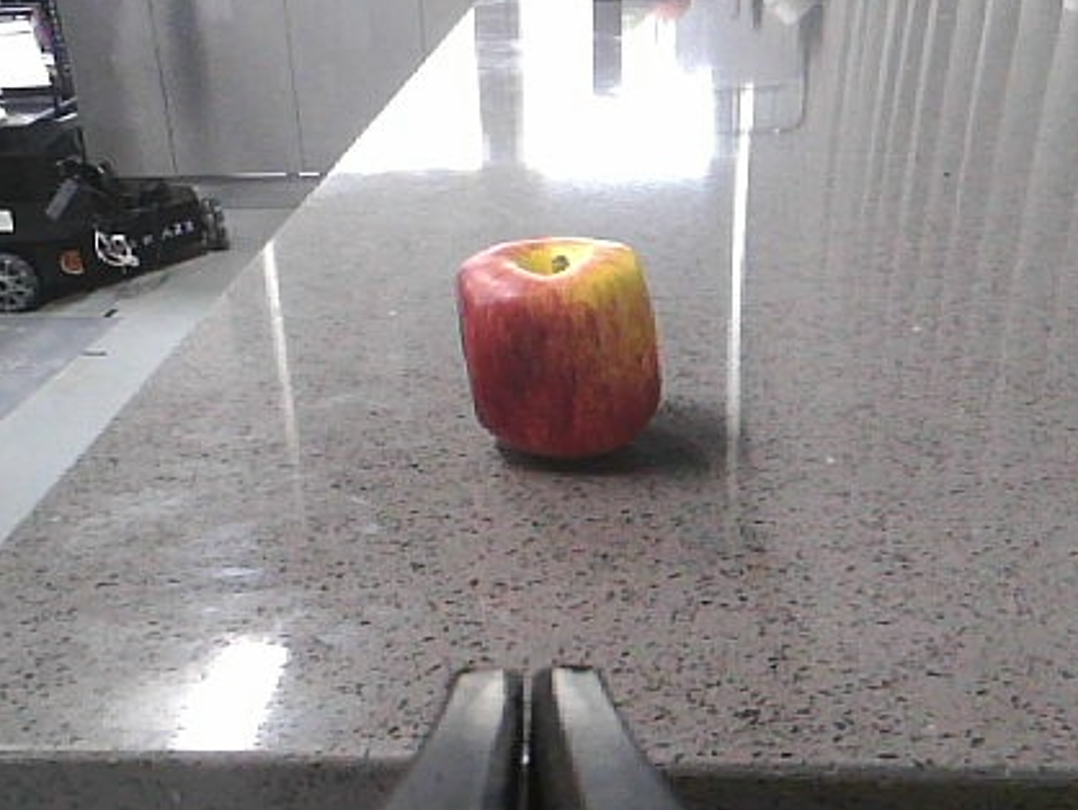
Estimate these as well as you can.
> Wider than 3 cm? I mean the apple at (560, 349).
Yep
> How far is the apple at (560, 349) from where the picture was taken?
Looks like 38.8 cm.
